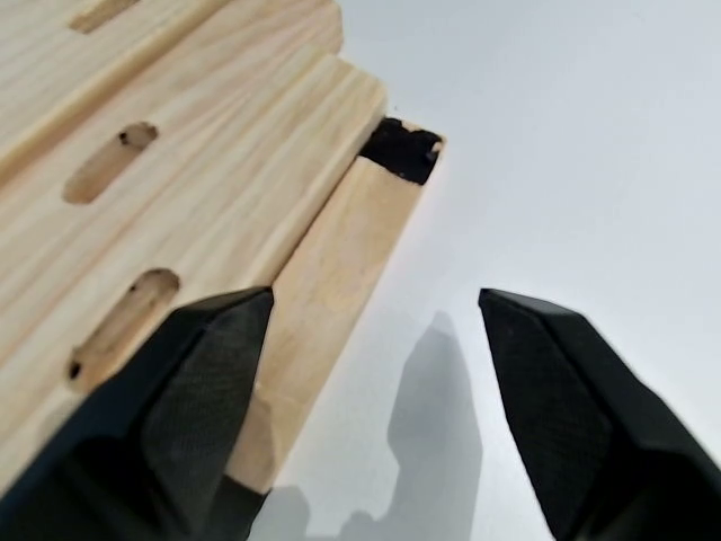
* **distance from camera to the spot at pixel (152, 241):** 9.7cm
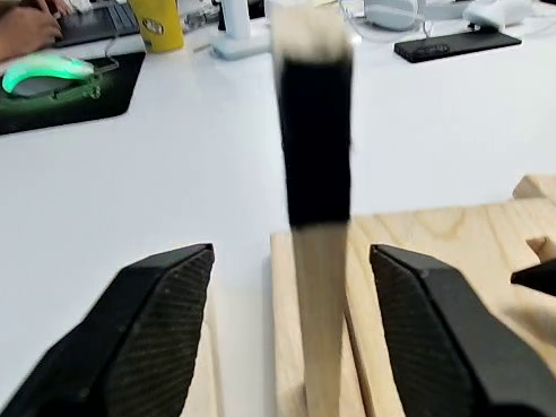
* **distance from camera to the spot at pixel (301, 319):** 7.7cm
